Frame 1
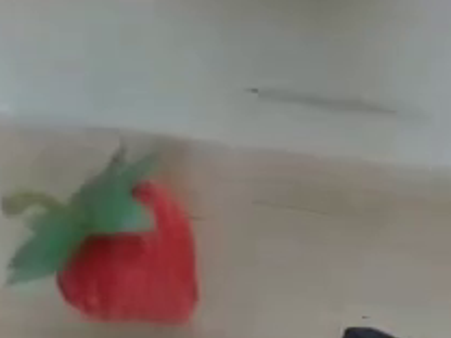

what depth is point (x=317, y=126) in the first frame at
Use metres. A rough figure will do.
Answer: 0.16
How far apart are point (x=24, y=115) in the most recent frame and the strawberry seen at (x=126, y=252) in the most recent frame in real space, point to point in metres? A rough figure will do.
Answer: 0.05
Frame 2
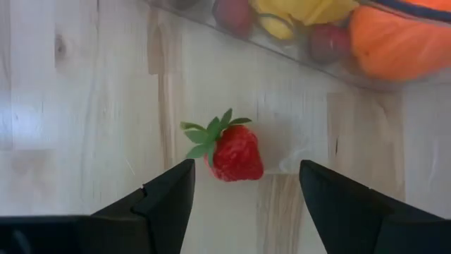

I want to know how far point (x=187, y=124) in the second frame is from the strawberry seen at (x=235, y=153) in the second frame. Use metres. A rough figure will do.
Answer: 0.04
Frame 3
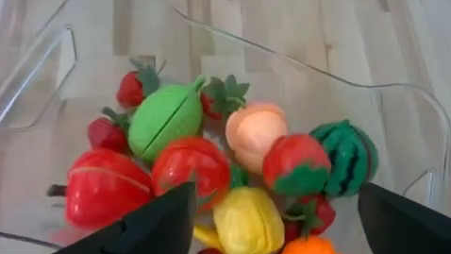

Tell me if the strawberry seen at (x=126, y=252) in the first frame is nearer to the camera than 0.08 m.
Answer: No.
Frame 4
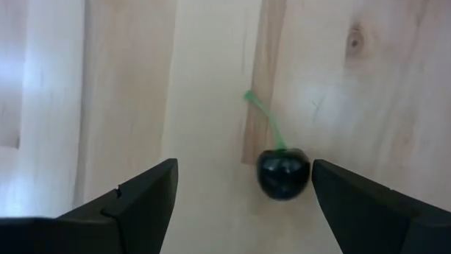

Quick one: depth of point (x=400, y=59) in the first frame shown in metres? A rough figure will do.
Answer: 0.16
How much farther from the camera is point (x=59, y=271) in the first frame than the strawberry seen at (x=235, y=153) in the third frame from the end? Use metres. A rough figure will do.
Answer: 0.02
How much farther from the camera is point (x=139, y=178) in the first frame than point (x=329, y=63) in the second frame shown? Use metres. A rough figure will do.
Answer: 0.03
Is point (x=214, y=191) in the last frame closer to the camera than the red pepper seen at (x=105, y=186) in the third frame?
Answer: Yes.
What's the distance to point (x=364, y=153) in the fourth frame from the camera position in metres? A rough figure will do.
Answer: 0.12
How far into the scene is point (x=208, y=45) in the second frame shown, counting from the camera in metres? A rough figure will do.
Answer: 0.14
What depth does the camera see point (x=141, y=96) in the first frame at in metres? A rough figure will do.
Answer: 0.16
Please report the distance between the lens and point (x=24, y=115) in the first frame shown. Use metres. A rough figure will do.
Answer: 0.17
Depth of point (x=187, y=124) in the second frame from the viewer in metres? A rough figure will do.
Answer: 0.14
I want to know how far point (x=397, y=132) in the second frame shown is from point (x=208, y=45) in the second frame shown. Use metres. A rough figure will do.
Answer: 0.13
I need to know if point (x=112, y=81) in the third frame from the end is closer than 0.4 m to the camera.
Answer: Yes.
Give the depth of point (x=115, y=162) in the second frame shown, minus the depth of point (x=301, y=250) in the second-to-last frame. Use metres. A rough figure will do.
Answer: -0.07
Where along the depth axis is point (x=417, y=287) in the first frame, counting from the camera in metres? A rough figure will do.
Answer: 0.16
